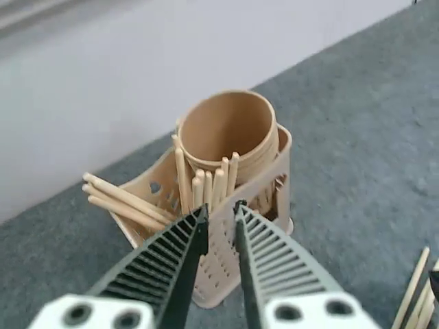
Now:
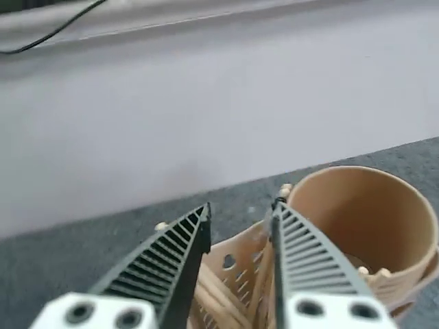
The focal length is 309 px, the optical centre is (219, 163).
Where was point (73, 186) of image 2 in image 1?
[19, 174]
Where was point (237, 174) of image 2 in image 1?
[167, 123]
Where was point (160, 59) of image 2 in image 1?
[55, 36]
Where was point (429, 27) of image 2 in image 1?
out of view
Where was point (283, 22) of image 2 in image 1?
out of view
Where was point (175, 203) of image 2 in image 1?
[119, 164]
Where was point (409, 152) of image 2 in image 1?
[307, 65]
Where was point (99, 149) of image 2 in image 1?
[29, 134]
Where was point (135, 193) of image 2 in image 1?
[79, 165]
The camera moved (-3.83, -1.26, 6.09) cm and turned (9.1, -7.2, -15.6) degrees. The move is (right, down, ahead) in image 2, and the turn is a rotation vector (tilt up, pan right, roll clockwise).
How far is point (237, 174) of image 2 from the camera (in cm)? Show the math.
Same point in image 1: (167, 123)
Lens distortion: small
Without the rotation = (167, 123) rotated by (-9.1, 7.2, 15.6) degrees = (212, 165)
Disparity in x = 212 - 237 = -25 px
Pixels from centre = 212 - 219 = -7 px
Depth = (focal length * move right - pixels from centre * move ahead) / disparity = (309 * (-3.83) - (-7) * 6.09) / (-25) = (-1183.47 - (-42.63)) / (-25) = -1140.84 / (-25) = 45.6 cm
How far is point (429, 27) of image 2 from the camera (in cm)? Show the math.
Same point in image 1: out of view, so can't triangulate
Estimated depth ≈ 37.7 cm
